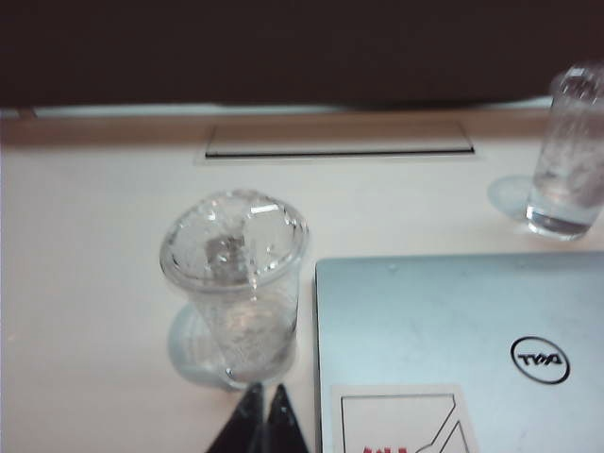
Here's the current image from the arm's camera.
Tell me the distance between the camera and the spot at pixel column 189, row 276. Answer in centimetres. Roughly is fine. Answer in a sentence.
The distance from the camera to the spot at pixel column 189, row 276 comes out to 25 cm.
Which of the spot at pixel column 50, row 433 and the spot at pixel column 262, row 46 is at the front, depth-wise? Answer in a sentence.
Between the spot at pixel column 262, row 46 and the spot at pixel column 50, row 433, the nearer to the camera turns out to be the spot at pixel column 50, row 433.
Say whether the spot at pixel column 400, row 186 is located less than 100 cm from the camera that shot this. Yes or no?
yes
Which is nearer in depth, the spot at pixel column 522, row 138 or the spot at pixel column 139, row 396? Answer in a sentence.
Between the spot at pixel column 522, row 138 and the spot at pixel column 139, row 396, the one that comes first in depth is the spot at pixel column 139, row 396.
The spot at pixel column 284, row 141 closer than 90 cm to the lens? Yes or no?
yes
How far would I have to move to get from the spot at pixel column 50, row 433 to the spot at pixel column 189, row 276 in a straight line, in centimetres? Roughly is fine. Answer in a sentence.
The actual distance between the spot at pixel column 50, row 433 and the spot at pixel column 189, row 276 is close to 17 cm.
